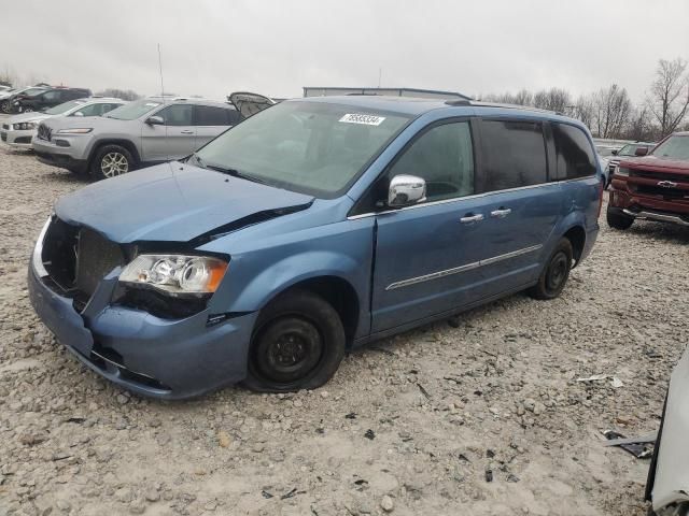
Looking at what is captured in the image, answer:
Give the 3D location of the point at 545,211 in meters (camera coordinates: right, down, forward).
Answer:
(1.69, -0.39, 4.85)

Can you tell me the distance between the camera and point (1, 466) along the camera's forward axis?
257 cm

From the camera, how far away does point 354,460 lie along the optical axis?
2861 mm

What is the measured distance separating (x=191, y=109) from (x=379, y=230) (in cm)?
851

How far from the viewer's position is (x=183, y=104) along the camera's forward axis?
10859mm

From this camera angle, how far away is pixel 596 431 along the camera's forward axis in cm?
336

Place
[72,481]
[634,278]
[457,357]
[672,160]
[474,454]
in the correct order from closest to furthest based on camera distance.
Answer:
[72,481]
[474,454]
[457,357]
[634,278]
[672,160]

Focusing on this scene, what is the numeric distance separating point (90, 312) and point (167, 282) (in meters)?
0.44

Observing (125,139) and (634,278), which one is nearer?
(634,278)

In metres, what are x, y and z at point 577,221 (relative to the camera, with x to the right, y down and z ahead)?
(2.17, -0.34, 5.35)

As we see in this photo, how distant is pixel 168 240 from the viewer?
2822 millimetres

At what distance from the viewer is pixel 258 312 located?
2.95m

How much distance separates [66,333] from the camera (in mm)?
2980

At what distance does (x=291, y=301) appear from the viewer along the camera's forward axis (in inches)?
123

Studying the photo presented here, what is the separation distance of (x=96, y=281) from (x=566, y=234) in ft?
13.9

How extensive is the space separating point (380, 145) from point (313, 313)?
116cm

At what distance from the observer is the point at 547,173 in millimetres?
4926

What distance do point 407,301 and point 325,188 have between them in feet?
3.08

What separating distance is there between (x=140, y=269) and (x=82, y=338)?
47 cm

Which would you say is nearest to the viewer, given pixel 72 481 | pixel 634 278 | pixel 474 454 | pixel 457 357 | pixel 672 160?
pixel 72 481

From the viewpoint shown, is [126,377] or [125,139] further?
[125,139]

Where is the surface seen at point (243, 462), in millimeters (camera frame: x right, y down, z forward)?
(-483, 984, 2760)

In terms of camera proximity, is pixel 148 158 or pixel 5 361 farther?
pixel 148 158
